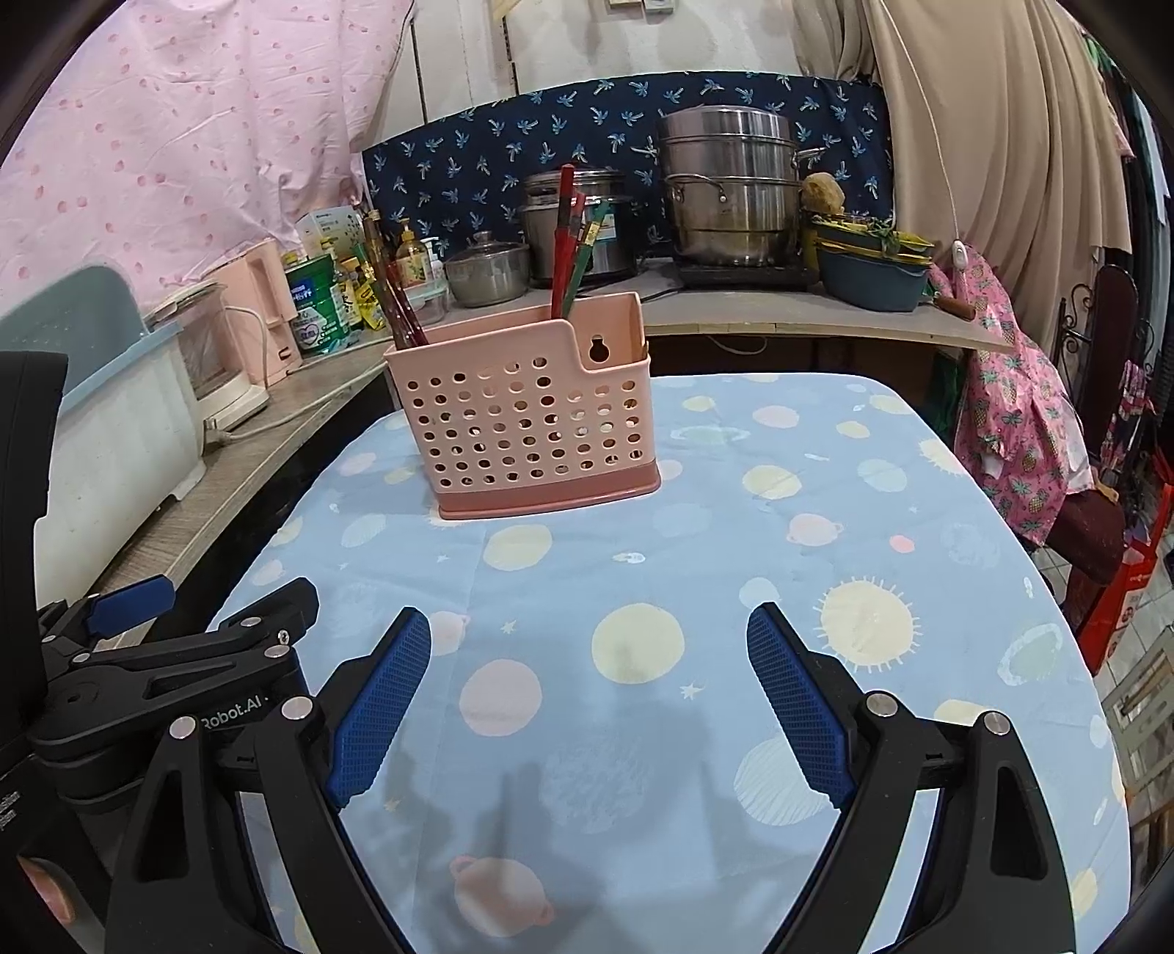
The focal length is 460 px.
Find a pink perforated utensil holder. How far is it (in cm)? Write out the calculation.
Location: (527, 409)
Opposite edges: (412, 431), (650, 391)
Size in pixels = sqrt((650 - 412)^2 + (431 - 391)^2) = 241 px
Actual size ≈ 17.9 cm
Distance from the camera = focal length * actual size / size in pixels = 460 * 17.9 / 241 = 34.2 cm
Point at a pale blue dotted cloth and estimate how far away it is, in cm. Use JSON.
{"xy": [588, 780], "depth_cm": 18.6}
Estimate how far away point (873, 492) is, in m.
0.31
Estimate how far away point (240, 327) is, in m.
0.54
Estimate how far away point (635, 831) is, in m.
0.16
